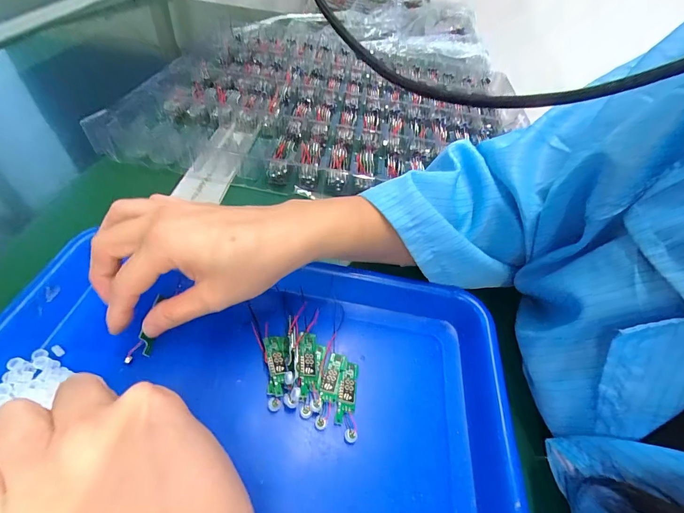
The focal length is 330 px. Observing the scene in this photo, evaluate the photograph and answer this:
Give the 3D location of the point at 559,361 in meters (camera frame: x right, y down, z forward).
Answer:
(0.135, 0.065, 0.206)

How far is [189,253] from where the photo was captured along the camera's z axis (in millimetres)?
183

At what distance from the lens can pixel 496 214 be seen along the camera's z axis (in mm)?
250

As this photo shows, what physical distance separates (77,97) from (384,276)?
1052mm

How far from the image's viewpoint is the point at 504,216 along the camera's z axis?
0.249 meters

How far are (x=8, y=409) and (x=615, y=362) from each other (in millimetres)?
276

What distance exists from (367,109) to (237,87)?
0.620ft

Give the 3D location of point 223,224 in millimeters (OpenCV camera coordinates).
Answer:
(-70, -19, 194)

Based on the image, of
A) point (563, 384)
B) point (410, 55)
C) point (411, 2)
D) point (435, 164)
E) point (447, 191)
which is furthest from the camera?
point (411, 2)

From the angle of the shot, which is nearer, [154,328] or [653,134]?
[653,134]

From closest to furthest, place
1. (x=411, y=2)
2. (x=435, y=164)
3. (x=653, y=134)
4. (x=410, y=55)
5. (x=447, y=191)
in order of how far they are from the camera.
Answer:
(x=653, y=134) < (x=447, y=191) < (x=435, y=164) < (x=410, y=55) < (x=411, y=2)

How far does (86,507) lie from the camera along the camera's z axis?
10.8 centimetres

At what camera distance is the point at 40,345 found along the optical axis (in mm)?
221

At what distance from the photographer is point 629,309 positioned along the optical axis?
16.7 cm

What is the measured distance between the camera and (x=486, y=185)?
25.4 centimetres

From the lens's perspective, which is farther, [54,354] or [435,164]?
[435,164]

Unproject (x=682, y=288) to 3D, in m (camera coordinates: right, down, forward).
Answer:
(0.153, 0.014, 0.149)

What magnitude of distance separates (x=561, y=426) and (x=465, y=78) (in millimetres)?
588

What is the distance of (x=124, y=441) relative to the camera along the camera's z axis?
120 mm

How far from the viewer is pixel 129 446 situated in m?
0.120

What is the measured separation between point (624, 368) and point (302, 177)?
304 mm

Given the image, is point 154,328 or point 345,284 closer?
point 154,328

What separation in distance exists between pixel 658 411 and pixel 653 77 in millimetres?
147
